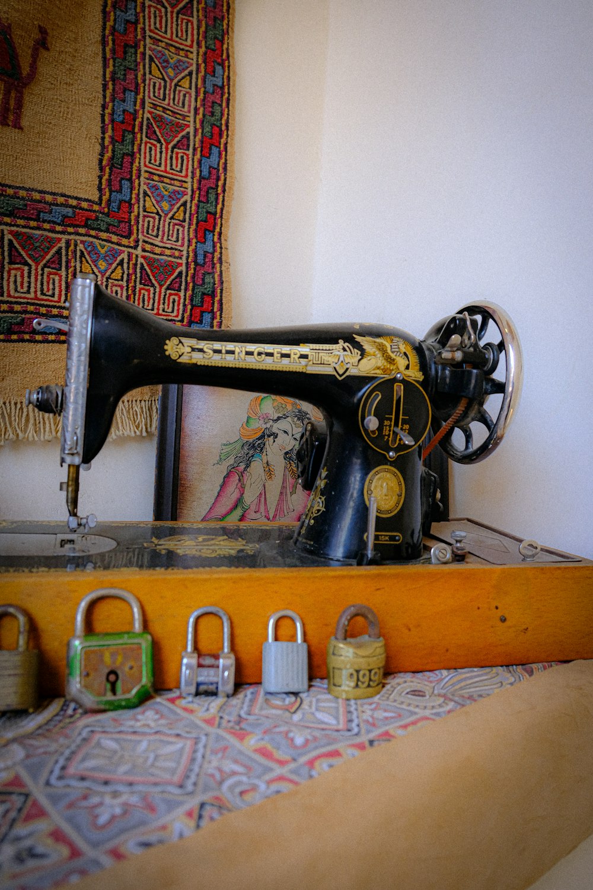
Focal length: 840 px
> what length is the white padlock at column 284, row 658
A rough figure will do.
approximately 64 mm
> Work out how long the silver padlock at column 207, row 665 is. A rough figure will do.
approximately 67 mm
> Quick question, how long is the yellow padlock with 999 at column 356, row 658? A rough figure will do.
approximately 73 mm
